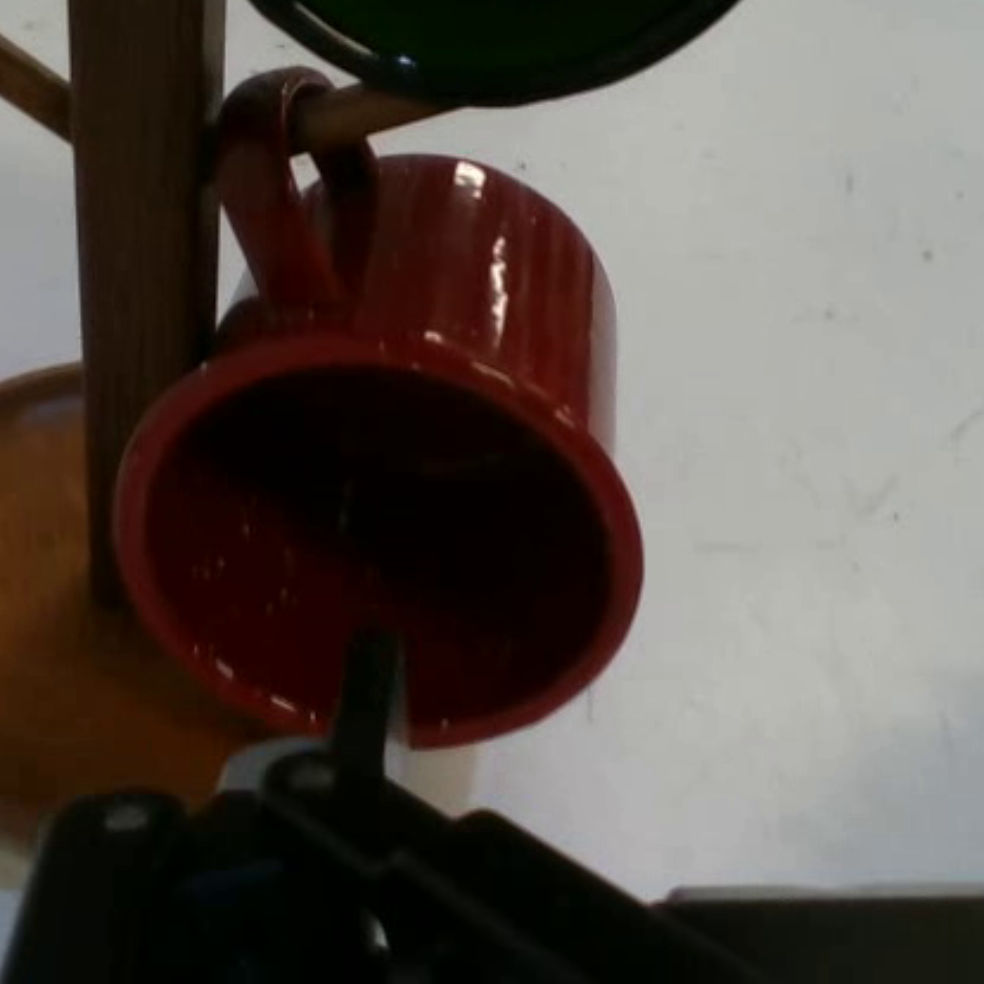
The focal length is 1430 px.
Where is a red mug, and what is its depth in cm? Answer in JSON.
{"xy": [385, 451], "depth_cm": 36.2}
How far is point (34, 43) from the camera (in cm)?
56.4
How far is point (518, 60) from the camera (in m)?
0.208
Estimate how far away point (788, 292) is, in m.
0.501
